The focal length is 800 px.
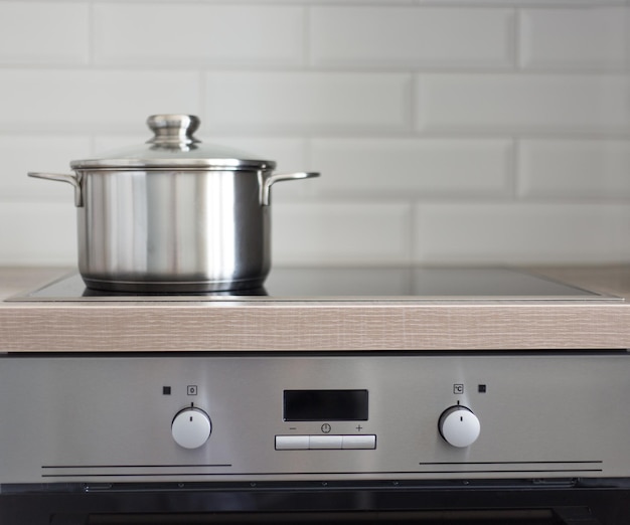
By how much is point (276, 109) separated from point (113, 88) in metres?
0.27

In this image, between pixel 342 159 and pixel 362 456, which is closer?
pixel 362 456

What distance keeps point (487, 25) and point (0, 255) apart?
91 cm

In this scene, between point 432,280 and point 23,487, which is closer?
point 23,487

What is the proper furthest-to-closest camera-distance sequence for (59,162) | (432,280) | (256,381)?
(59,162) > (432,280) > (256,381)

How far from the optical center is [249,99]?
1.33m

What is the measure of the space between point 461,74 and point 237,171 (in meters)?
0.60

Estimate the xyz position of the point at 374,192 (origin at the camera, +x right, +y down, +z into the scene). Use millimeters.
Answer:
(102, -119, 1355)

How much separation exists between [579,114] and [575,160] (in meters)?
0.08

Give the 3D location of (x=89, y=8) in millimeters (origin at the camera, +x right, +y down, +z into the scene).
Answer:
(-373, -420, 1313)

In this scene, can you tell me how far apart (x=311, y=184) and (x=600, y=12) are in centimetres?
58

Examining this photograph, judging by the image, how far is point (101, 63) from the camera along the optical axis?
132 centimetres

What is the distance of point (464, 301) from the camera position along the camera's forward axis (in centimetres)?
83

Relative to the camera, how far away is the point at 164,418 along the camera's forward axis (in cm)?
80

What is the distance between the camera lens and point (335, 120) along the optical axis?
134cm

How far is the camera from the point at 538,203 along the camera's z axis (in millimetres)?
1370

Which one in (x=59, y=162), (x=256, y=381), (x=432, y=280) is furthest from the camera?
(x=59, y=162)

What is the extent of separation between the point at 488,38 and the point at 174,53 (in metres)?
0.53

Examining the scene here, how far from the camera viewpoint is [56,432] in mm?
798

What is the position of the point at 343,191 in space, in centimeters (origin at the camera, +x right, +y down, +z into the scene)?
(5, -12, 135)

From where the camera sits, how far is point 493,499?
83cm

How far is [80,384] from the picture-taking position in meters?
0.80

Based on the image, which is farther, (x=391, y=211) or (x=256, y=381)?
(x=391, y=211)
